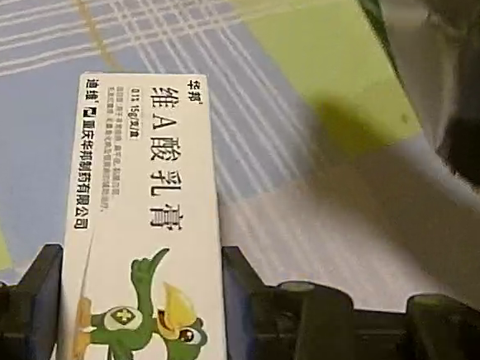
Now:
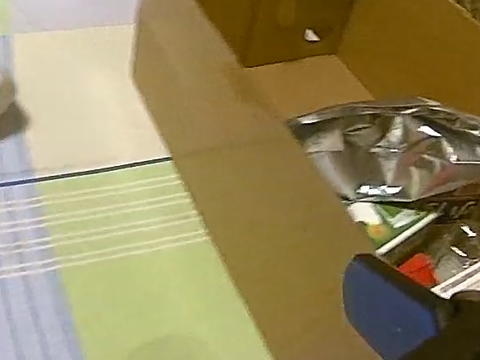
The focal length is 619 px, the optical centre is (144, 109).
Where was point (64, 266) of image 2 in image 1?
[250, 17]
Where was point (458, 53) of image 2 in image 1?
out of view
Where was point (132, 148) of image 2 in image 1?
out of view
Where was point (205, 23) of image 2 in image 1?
out of view
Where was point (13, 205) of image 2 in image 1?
out of view
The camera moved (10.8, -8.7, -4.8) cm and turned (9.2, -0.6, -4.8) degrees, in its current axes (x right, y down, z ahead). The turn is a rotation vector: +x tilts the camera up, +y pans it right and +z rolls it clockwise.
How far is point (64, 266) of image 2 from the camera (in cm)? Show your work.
Same point in image 1: (250, 17)
Lens distortion: small
With the camera's turn undone = (250, 17) rotated by (-9.2, 0.6, 4.8) degrees = (259, 126)
Disparity in x = 259 - 64 = 195 px
Pixels from centre = 259 - 144 = 115 px
Depth = (focal length × move right - pixels from centre × move ahead) / disparity = (619 × 10.8 - 115 × (-4.8)) / 195 = (6685.2 - (-552)) / 195 = 7237.2 / 195 = 37.1 cm
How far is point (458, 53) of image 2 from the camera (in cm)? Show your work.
Same point in image 1: out of view, so can't triangulate
Depth ≈ 42.3 cm
